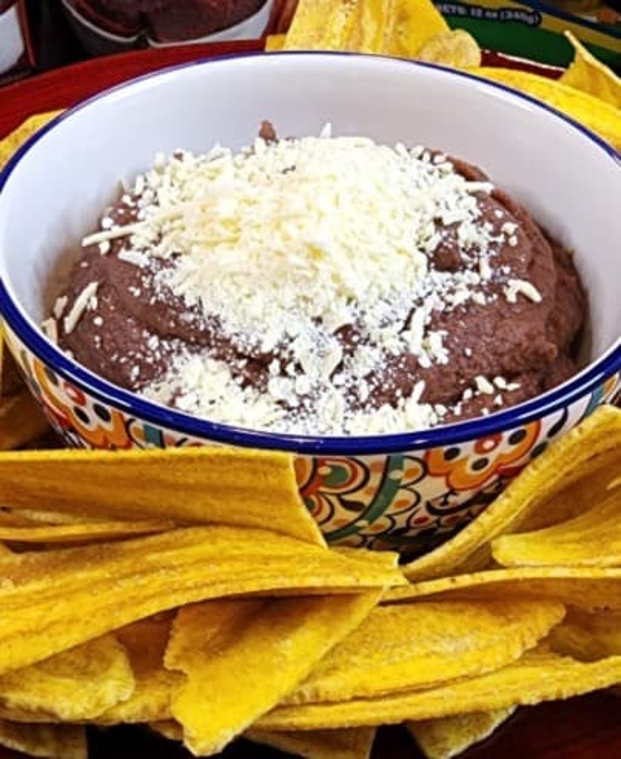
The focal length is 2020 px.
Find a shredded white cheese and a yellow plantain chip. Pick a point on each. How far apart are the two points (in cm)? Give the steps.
Shredded white cheese: at (308, 273), depth: about 45.1 cm
Yellow plantain chip: at (426, 645), depth: about 43.0 cm
Offset across the image: about 8.4 cm
Depth offset = 45.1 - 43.0 = 2.1 cm
Straight-line distance = sqrt(offset across the image^2 + depth offset^2) = sqrt(8.4^2 + 2.1^2) = 8.7 cm
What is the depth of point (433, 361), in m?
0.452
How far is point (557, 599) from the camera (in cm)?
44.2
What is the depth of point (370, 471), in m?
0.433
